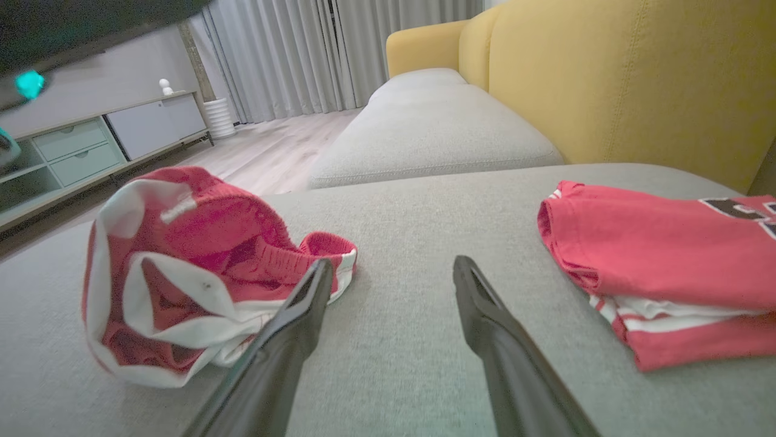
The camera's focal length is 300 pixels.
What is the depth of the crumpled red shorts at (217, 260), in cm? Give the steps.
Actual size ≈ 12.7 cm
Edge pixels: (155, 387), (251, 193)
Size in pixels = √((251 - 155)² + (387 - 193)²) = 216 px
Distance = focal length · actual size / size in pixels = 300 · 12.7 / 216 = 17.6 cm
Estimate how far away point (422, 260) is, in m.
0.258
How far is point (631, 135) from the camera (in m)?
0.492
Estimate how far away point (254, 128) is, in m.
3.396
